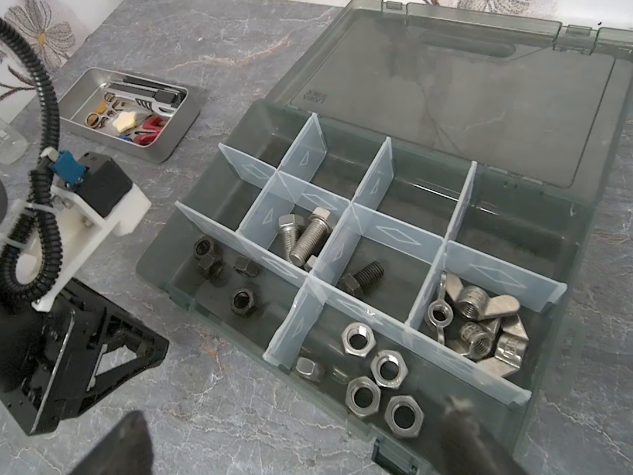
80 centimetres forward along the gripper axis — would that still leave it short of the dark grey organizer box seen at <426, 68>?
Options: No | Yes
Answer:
No
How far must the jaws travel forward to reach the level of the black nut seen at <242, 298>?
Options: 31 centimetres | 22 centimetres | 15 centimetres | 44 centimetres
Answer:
22 centimetres
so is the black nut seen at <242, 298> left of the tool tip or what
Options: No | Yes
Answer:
Yes
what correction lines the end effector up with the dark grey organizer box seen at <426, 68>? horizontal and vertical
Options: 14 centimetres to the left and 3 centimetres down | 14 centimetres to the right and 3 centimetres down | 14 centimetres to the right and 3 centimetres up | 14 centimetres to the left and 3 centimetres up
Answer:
14 centimetres to the right and 3 centimetres up
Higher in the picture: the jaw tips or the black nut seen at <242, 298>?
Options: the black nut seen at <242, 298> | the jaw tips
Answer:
the black nut seen at <242, 298>
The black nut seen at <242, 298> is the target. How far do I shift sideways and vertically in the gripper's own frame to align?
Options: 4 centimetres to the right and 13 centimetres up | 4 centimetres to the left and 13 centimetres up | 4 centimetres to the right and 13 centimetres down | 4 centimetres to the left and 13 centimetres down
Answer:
4 centimetres to the left and 13 centimetres down
